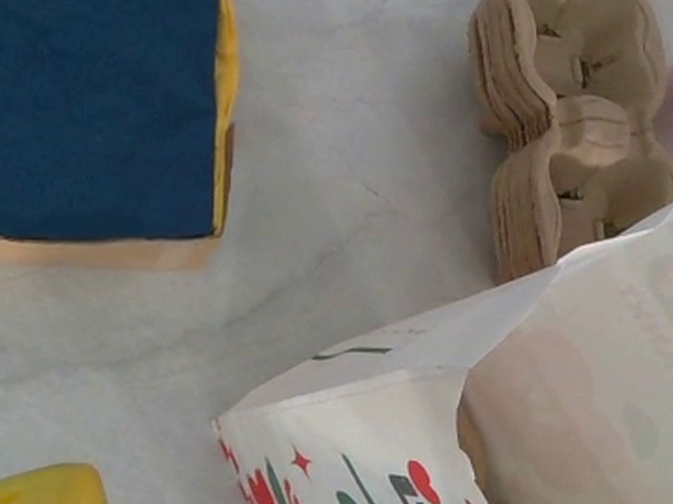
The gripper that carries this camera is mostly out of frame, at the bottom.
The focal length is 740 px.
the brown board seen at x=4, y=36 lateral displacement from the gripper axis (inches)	left by 7
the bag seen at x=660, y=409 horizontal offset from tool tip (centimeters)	right by 9
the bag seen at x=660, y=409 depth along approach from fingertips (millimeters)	138
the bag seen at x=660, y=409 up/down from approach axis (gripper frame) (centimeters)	down by 10
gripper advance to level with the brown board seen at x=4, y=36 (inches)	11
